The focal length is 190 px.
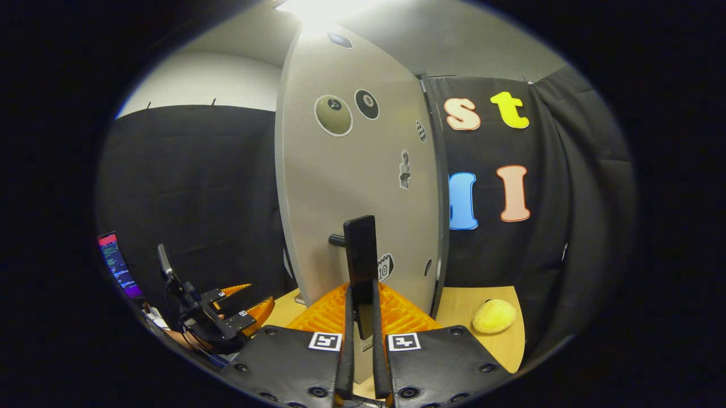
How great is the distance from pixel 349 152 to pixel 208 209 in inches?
36.61

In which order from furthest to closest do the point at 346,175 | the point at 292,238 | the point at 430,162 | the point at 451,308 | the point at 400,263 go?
the point at 451,308, the point at 430,162, the point at 400,263, the point at 346,175, the point at 292,238

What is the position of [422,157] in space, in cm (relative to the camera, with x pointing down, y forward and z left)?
(-10.9, 31.7, -11.1)

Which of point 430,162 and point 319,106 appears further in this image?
point 430,162

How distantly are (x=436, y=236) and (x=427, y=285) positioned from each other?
132 mm

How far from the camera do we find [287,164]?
110 mm

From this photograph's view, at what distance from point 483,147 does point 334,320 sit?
1.011 meters

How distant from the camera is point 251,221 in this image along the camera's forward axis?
862mm

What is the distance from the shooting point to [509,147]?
67.6cm

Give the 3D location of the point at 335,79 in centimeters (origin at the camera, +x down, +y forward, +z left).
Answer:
(-15.1, 14.0, 2.9)

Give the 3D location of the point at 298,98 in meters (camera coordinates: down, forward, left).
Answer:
(-0.099, 0.112, 0.052)

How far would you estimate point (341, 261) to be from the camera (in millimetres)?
146

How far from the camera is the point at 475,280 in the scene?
76.4 cm

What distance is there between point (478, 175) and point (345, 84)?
843mm

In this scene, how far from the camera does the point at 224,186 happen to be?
735 mm

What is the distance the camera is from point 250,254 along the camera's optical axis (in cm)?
84.5

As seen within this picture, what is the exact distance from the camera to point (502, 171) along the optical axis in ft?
2.299

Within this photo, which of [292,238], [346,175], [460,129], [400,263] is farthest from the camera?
[460,129]

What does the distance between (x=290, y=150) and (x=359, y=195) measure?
80 mm

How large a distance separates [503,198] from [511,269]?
432 millimetres

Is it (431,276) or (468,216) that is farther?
(468,216)

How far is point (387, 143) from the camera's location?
0.707 feet

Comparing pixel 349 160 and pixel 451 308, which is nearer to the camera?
pixel 349 160
